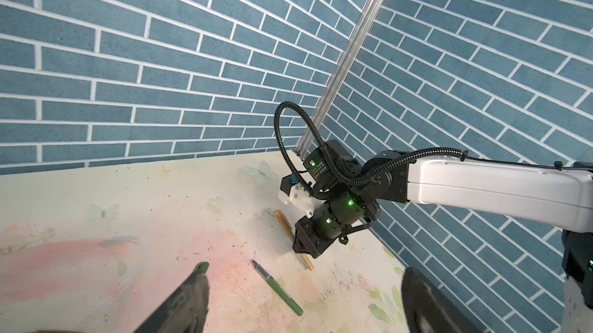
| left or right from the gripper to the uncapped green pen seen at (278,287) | Left |
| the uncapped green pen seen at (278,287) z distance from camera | 43.5cm |
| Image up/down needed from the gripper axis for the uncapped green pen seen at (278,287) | Down |
